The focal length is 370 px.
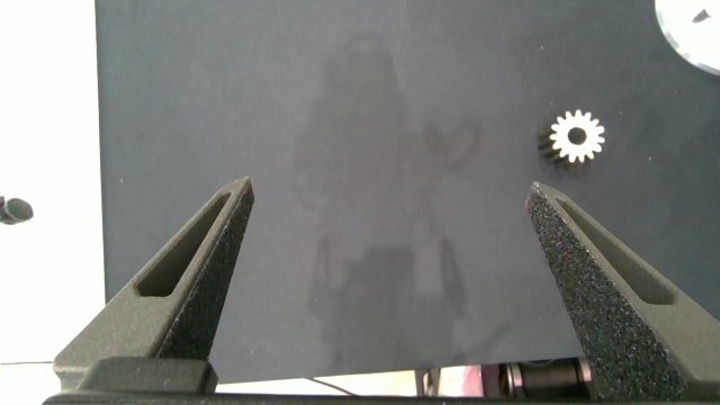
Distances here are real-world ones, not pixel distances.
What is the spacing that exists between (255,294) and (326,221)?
90 mm

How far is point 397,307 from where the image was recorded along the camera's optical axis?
31.3 cm

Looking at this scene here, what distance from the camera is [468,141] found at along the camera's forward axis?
1.056 ft

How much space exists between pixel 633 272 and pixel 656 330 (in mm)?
21

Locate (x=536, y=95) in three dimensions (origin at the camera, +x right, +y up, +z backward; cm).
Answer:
(15.6, 9.5, -32.2)

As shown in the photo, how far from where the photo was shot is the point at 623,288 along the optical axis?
0.08 metres

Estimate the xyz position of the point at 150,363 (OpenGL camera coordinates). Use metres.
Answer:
(-0.036, -0.027, -0.061)

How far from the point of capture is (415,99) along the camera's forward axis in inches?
12.92

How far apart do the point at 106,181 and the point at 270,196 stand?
0.16 metres

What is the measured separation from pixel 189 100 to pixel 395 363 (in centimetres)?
30.1

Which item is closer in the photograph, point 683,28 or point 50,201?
point 683,28

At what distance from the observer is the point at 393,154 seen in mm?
325

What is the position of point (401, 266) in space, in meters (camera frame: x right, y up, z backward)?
(0.036, -0.055, -0.316)

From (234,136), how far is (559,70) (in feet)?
0.98

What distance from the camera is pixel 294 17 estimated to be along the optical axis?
34.2cm

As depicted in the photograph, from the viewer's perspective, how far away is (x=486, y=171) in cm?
31.8

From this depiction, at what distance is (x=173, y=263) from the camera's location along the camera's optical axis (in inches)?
3.42

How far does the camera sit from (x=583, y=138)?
0.29 meters

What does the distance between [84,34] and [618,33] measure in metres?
0.50
